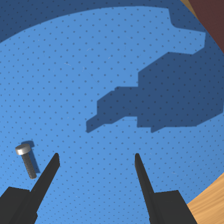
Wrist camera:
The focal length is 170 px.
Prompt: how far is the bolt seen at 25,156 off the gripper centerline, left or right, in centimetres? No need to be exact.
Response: 9 cm to the left

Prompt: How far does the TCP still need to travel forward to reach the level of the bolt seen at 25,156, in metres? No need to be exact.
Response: about 0.04 m

